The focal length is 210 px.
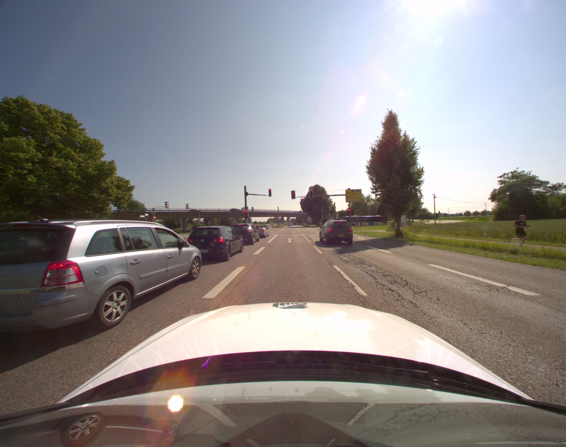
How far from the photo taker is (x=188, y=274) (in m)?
5.64

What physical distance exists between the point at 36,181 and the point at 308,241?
76.8 ft

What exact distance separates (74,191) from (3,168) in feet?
14.6

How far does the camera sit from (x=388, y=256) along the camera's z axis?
9.09 m

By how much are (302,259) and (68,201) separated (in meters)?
27.6

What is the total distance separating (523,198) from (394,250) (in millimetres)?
49894

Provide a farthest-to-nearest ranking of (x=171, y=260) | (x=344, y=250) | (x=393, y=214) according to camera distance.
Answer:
(x=393, y=214), (x=344, y=250), (x=171, y=260)

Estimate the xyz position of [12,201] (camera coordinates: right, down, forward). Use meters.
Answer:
(-25.69, -1.92, 19.86)

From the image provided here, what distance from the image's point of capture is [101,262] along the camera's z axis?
3.10 m

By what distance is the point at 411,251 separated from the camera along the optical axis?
419 inches

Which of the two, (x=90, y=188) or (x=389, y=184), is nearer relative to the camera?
(x=389, y=184)

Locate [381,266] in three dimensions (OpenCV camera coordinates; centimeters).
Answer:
(309, 143, 694)

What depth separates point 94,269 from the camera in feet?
9.55

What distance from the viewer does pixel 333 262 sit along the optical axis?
312 inches

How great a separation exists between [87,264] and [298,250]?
9334mm

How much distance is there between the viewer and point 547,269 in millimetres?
6399

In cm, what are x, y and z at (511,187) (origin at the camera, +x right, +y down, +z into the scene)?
(4389, -677, 4137)

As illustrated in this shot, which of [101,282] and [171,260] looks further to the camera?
[171,260]

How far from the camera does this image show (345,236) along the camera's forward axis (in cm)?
1365

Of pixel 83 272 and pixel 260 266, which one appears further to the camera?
pixel 260 266

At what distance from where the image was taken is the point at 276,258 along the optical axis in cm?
917

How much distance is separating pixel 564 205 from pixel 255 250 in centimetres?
5911

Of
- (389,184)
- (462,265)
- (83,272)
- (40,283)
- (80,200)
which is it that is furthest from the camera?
(80,200)
